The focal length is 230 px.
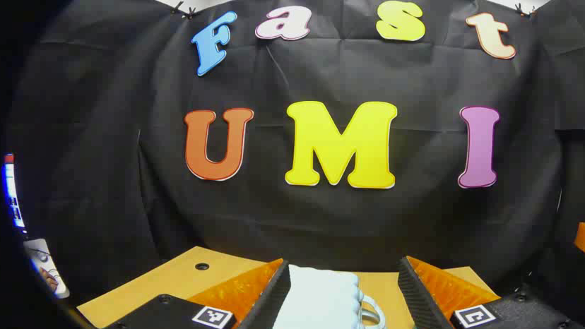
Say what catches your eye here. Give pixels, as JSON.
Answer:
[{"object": "suitcase", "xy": [316, 319]}]

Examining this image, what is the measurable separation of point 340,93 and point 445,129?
0.340m

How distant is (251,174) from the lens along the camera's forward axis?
2.363 ft

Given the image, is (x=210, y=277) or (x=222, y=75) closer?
(x=210, y=277)

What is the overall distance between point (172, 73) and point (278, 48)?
0.507 metres

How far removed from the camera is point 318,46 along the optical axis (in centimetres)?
66.0

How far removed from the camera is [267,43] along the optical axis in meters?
0.717

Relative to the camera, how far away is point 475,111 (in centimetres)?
48.1

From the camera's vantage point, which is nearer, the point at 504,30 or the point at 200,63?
the point at 504,30

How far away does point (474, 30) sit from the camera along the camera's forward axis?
0.446m

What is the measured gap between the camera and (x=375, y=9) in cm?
58.2

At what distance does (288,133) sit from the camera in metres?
0.689

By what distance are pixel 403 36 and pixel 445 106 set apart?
31.1 centimetres

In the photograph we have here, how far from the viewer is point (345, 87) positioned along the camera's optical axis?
24.83 inches

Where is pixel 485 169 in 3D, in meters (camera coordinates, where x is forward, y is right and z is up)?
(0.479, 0.559, -0.015)

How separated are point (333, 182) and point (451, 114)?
1.407 ft

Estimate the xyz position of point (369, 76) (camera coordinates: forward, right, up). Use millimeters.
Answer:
(606, 222, 310)
